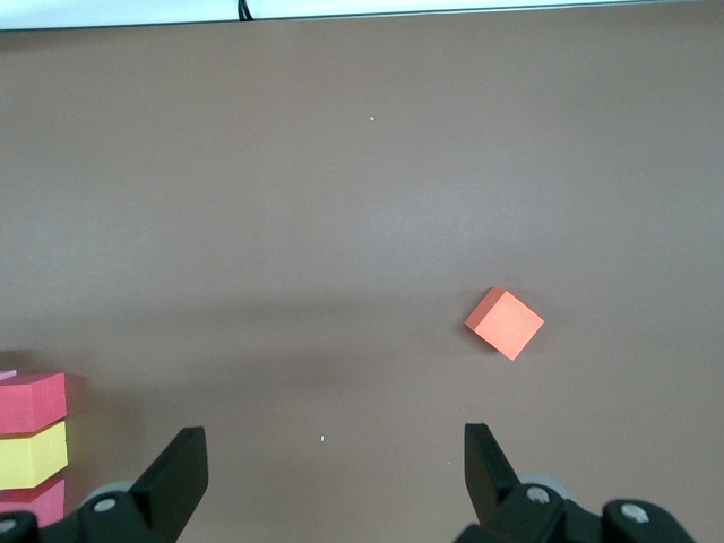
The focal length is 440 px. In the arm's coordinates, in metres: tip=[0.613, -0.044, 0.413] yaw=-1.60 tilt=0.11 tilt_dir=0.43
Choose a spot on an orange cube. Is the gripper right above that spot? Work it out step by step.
Orange cube: pixel (501, 319)
Spot straight below the gripper: (368, 312)
Error right in the image ≈ 0.158 m
Error up in the image ≈ -0.003 m
Image right, in the arm's axes = (cos(yaw), sin(yaw)) = (cos(-1.60), sin(-1.60)) = (-0.029, -1.000)
Image up, in the arm's axes = (-sin(yaw), cos(yaw)) = (1.000, -0.029)
Move = error right × image right + error up × image up = 0.158 × (-0.029, -1.000) + (-0.003) × (1.000, -0.029) = (-0.008, -0.158) m
Goal = tip + move = (0.613, -0.044) + (-0.008, -0.158) = (0.605, -0.202) m
Distance to move = √((-0.008)² + (-0.158)²) = 0.158 m
Lined up (within 0.02 m)? 0.158 ≥ 0.02, so no
